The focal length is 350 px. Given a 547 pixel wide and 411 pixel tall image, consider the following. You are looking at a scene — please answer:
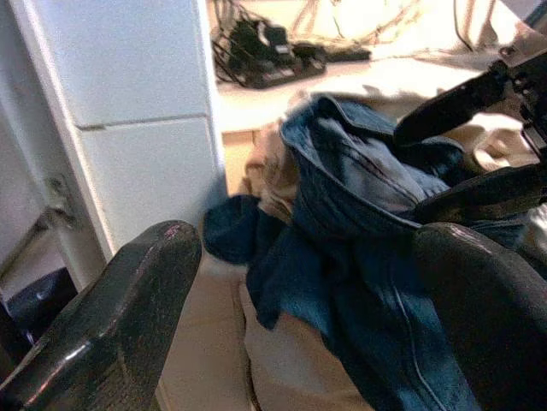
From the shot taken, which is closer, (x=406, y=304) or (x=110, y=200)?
(x=406, y=304)

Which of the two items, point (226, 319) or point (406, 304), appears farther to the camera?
point (226, 319)

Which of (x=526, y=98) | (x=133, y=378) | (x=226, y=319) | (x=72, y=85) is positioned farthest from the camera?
(x=226, y=319)

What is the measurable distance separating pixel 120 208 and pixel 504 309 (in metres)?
0.33

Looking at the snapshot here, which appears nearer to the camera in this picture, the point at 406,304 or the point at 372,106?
the point at 406,304

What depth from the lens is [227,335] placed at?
0.47 meters

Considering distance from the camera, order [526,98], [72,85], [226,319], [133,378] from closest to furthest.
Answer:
1. [133,378]
2. [526,98]
3. [72,85]
4. [226,319]

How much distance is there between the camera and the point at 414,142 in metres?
0.27

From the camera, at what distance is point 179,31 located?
27.7 centimetres

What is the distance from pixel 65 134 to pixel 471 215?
12.06 inches

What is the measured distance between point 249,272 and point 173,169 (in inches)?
4.95

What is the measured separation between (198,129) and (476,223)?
0.780 ft

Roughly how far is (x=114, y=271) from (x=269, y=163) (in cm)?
23.4

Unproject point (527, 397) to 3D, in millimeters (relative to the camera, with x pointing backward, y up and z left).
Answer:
(-63, -35, -46)

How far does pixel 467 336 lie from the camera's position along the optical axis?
0.08 metres

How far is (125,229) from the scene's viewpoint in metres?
0.35

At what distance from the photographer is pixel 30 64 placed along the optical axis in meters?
0.26

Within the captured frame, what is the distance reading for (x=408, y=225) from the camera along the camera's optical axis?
201 mm

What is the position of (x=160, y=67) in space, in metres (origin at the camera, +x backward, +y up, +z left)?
(-0.287, 0.113, 0.096)

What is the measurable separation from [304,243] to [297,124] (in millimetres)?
96

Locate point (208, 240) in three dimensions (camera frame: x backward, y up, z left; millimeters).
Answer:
(-328, -33, 64)

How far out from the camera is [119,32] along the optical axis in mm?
267

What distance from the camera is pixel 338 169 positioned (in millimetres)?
256
